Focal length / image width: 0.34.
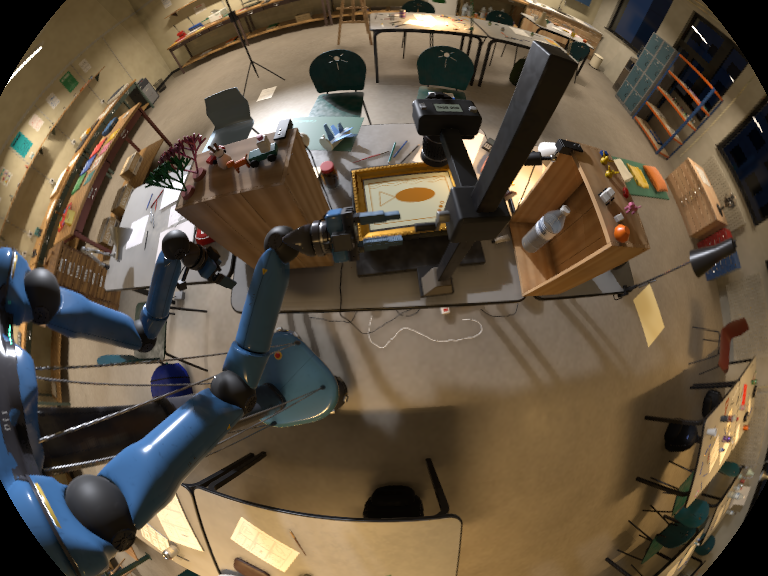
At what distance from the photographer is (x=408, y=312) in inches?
65.02

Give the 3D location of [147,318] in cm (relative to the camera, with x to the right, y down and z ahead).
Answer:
(-63.2, 8.1, 48.3)

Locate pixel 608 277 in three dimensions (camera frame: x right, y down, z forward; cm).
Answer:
(107.4, -5.0, 90.9)

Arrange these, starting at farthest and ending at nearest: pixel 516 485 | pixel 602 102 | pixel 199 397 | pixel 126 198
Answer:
pixel 602 102 → pixel 126 198 → pixel 516 485 → pixel 199 397

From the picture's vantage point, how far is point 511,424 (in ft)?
4.67

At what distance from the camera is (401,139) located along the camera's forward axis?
44.33 inches

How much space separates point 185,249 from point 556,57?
0.72 m

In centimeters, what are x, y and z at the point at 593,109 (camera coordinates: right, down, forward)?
(318.1, -271.0, 231.9)

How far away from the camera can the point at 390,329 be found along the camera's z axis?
1627mm

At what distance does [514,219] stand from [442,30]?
235.0 centimetres

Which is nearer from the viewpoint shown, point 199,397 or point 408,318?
point 199,397

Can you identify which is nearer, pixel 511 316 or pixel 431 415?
pixel 431 415

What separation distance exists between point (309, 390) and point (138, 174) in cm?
346.3

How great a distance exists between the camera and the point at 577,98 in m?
2.37

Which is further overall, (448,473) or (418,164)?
(448,473)

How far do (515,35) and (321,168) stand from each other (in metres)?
3.08

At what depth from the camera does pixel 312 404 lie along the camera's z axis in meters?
1.26

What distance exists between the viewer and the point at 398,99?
2.23 meters

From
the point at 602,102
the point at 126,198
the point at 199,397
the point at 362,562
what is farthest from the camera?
the point at 602,102

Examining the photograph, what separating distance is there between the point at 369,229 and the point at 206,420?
802 millimetres

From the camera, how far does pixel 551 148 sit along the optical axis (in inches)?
28.40

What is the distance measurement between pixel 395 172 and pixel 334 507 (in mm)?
2050

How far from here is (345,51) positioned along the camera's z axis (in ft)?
4.33
